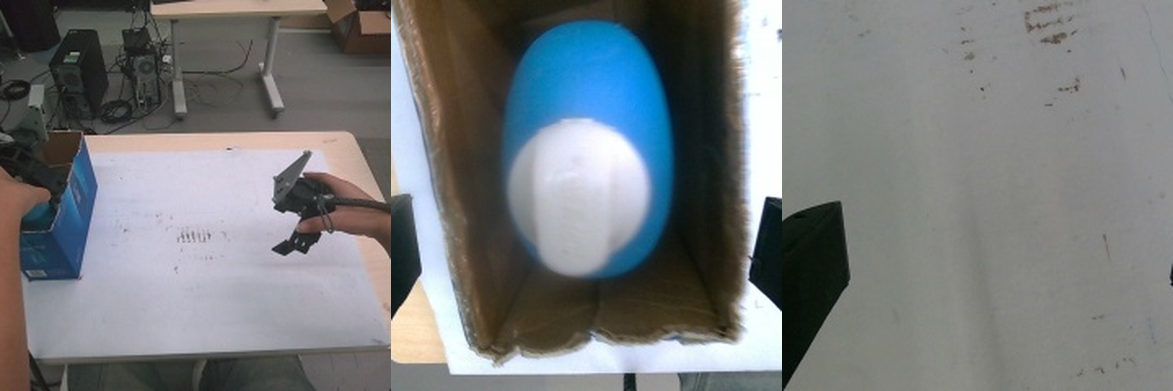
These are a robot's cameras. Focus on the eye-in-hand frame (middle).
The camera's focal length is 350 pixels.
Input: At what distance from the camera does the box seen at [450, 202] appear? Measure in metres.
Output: 0.120
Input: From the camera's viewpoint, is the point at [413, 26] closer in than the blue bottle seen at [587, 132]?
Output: no
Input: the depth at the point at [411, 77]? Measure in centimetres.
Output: 10.8
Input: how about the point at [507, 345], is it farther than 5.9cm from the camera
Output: yes
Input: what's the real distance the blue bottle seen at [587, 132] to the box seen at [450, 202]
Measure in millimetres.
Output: 65
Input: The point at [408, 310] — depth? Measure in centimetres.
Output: 33.0
